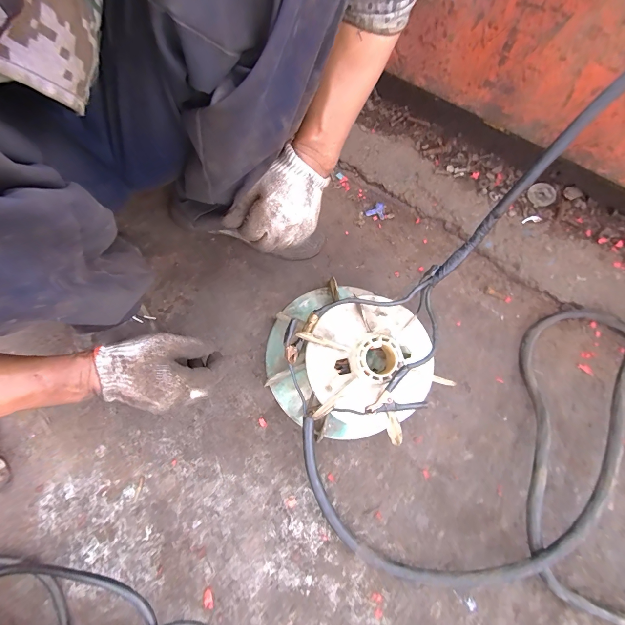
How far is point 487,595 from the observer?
388 millimetres

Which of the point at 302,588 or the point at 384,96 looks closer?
the point at 302,588

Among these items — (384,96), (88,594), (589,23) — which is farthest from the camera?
(384,96)

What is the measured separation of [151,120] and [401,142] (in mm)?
449

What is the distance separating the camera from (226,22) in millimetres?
201

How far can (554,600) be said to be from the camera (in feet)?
1.26

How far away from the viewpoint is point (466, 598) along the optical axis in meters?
0.39

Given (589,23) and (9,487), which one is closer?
(589,23)

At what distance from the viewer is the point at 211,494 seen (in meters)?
0.41

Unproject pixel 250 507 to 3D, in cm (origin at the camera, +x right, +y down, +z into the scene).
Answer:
(-8.1, 25.4, 40.8)

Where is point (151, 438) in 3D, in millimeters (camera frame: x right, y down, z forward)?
(-224, 175, 434)

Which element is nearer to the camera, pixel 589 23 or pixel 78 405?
pixel 589 23

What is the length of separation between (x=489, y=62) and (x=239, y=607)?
0.74 m

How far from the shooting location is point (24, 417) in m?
0.44

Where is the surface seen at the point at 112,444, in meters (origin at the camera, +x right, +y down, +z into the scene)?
(-0.276, 0.182, 0.429)

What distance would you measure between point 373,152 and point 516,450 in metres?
0.55

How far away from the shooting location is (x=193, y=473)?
421 mm

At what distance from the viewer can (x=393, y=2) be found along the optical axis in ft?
0.98

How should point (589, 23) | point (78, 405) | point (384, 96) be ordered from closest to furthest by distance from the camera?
point (589, 23), point (78, 405), point (384, 96)

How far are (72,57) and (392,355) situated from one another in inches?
14.79

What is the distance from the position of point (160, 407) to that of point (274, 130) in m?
0.33

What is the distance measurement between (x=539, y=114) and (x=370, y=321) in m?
0.34

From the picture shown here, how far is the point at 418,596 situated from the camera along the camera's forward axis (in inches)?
15.09
